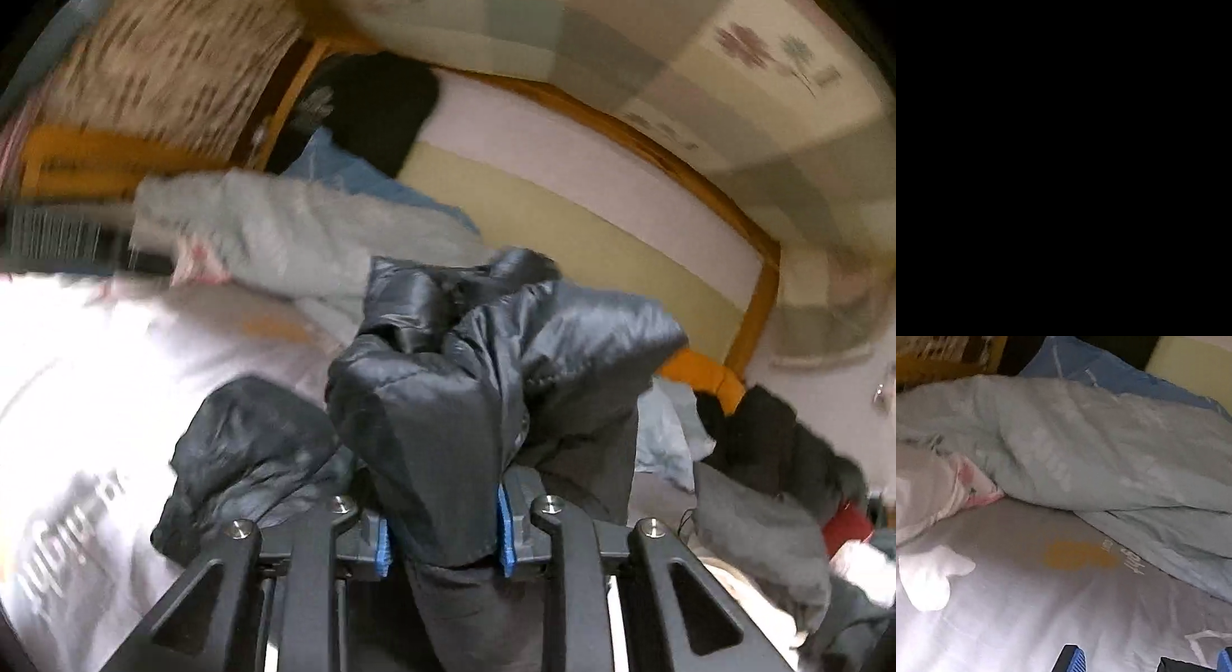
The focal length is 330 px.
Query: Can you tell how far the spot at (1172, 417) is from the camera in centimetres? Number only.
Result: 73.9
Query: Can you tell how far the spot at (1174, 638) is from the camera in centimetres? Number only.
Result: 40.0
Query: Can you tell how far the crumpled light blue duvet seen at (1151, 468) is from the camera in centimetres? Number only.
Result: 63.8
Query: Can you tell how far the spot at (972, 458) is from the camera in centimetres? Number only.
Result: 66.7
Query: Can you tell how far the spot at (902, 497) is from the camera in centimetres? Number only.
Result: 46.5
